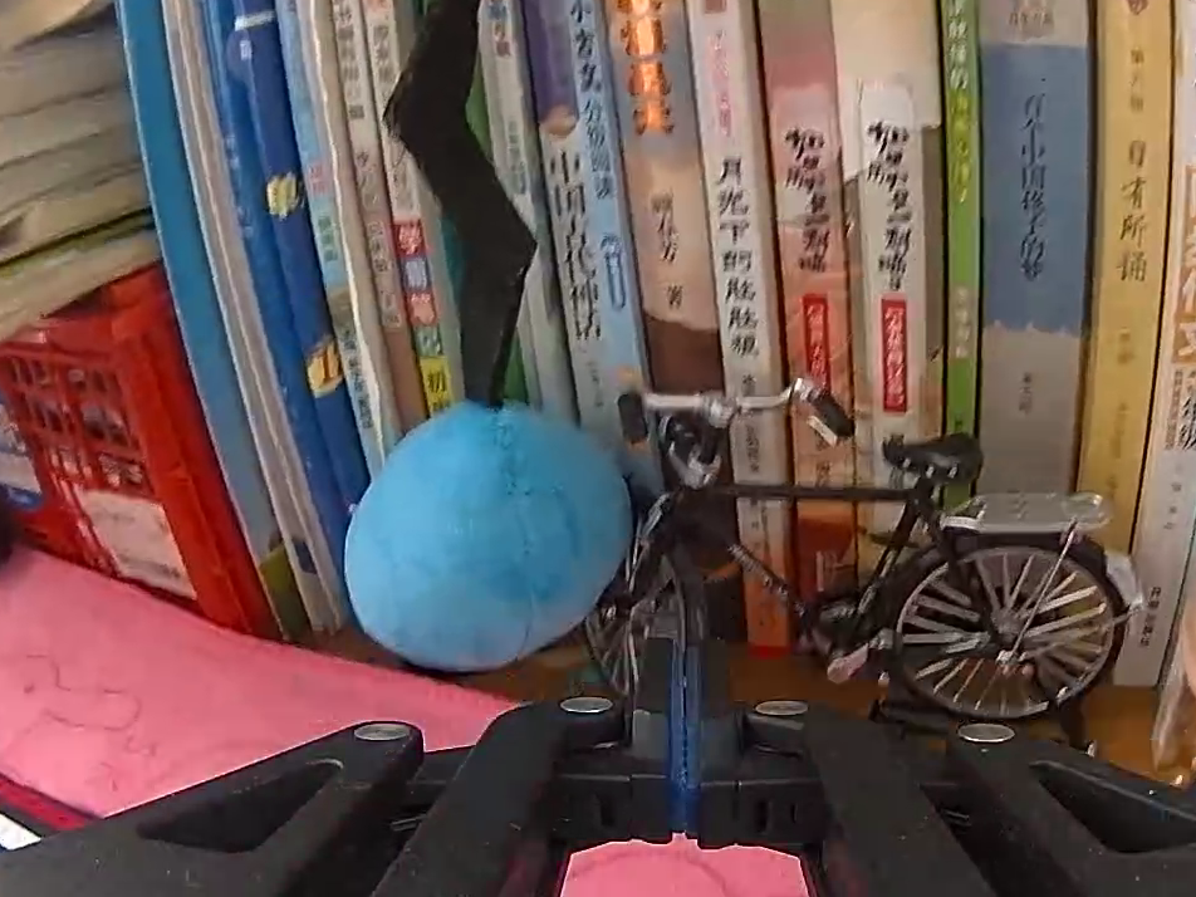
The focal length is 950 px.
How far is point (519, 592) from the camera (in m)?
0.23
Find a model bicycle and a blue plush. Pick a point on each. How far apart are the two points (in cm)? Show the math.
Model bicycle: pixel (991, 603), depth ~ 23.6 cm
Blue plush: pixel (489, 529), depth ~ 22.1 cm
Gap across the image ~ 12.8 cm
Depth gap = 23.6 - 22.1 = 1.5 cm
Straight-line distance = sqrt(gap across the image**2 + depth gap**2) = sqrt(12.8**2 + 1.5**2) = 12.9 cm
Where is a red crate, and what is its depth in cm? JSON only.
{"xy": [104, 421], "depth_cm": 29.4}
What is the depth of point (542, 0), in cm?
20.9
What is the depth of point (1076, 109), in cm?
20.6
